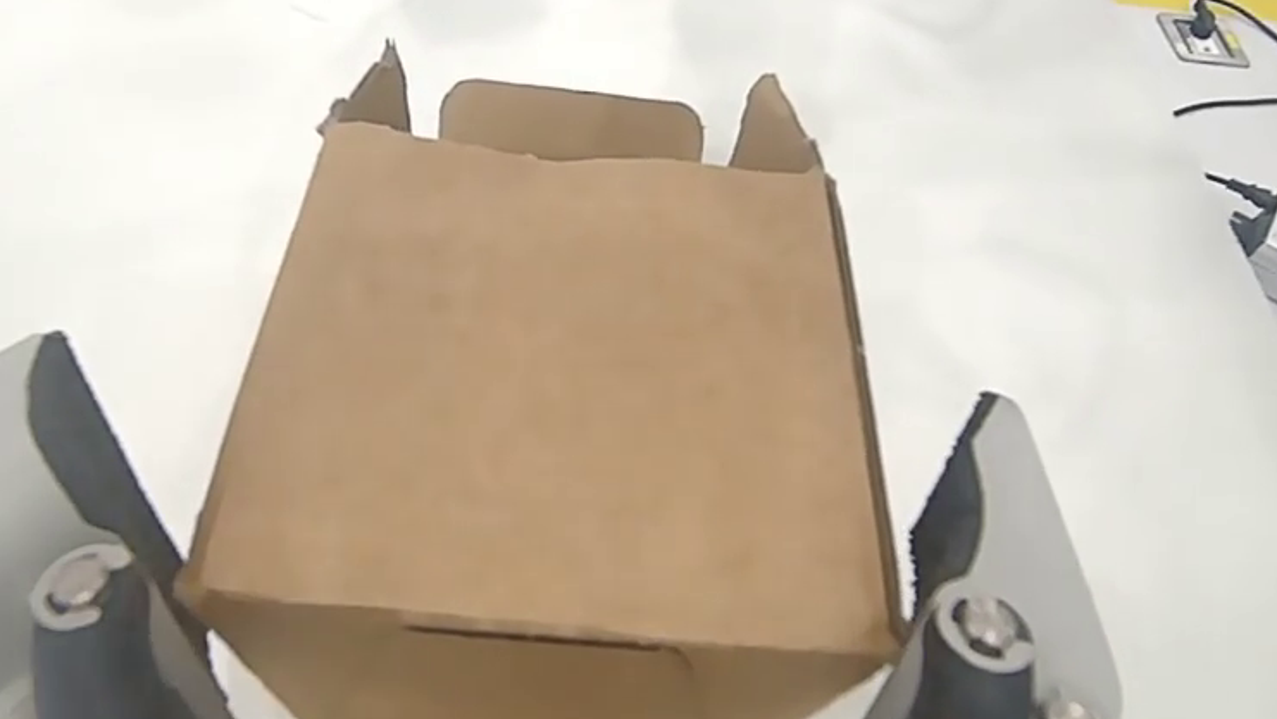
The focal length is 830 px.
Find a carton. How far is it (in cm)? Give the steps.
Position in the image: (538, 402)
Edges: (234, 403), (875, 427)
Size in pixels = sqrt((875 - 234)**2 + (427 - 403)**2) = 641 px
Real size ~ 8.2 cm
Depth = focal length * real size / size in pixels = 830 * 8.2 / 641 = 10.6 cm
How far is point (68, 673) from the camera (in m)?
0.072
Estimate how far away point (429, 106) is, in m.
0.260
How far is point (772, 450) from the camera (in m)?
0.103
